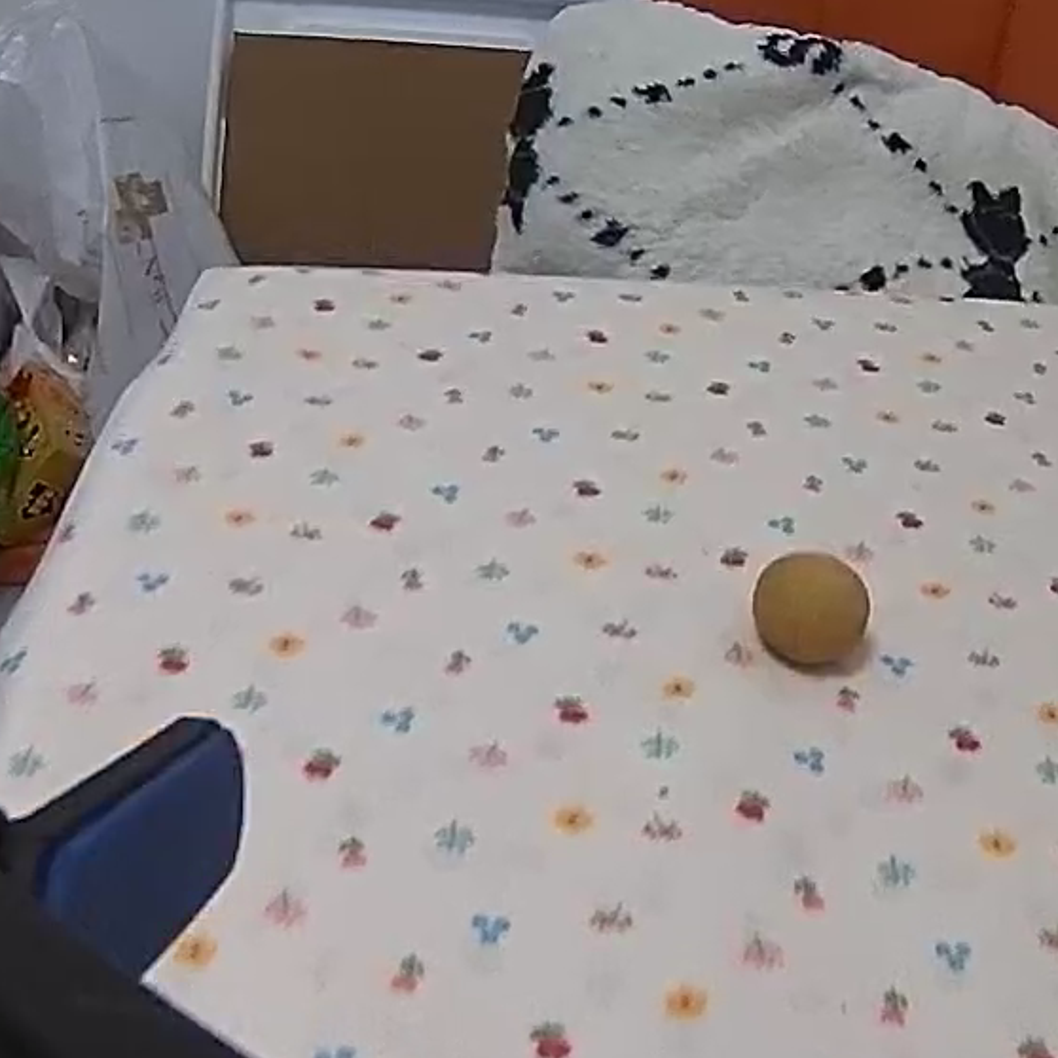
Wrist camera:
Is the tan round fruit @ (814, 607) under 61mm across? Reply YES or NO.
YES
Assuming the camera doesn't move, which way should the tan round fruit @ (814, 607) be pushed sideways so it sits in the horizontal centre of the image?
left
